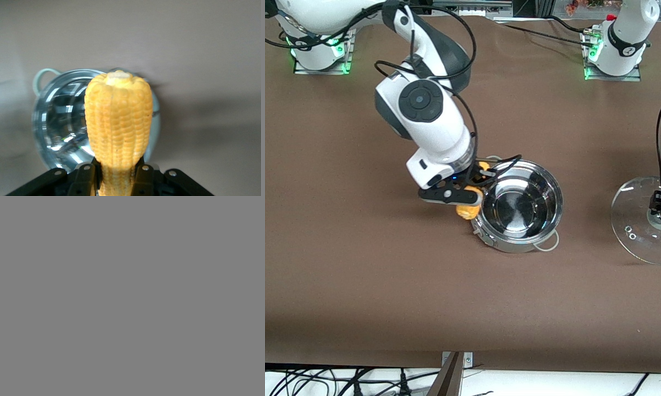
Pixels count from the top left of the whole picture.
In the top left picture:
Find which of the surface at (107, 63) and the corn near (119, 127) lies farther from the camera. the surface at (107, 63)
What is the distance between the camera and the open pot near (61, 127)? around 32.8cm
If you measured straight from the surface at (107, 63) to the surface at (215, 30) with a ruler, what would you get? around 25.4cm
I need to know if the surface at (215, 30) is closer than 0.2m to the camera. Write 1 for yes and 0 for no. 0
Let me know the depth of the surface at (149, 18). around 35.8cm
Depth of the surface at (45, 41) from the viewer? around 43.5cm
